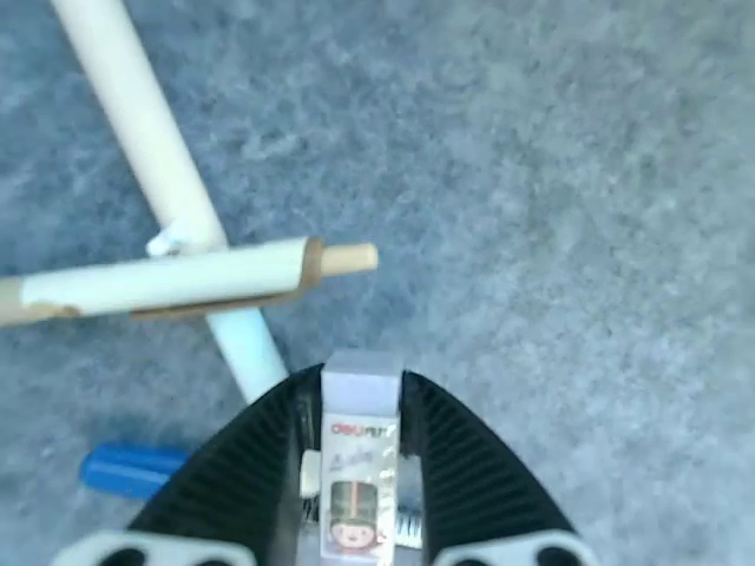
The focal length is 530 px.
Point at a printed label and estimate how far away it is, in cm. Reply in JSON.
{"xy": [356, 473], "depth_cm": 11.8}
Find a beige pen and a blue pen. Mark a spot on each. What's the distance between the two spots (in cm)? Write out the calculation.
Beige pen: at (166, 284), depth ≈ 11.1 cm
Blue pen: at (124, 468), depth ≈ 13.8 cm
Gap in the image plane ≈ 5.2 cm
Depth gap = 13.8 − 11.1 = 2.7 cm
Straight-line distance = √(gap in the image plane² + depth gap²) = √(5.2² + 2.7²) = 5.9 cm
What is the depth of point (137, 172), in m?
0.115
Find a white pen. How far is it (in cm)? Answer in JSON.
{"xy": [143, 118], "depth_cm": 11.0}
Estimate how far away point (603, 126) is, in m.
0.120
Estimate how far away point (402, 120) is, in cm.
11.9
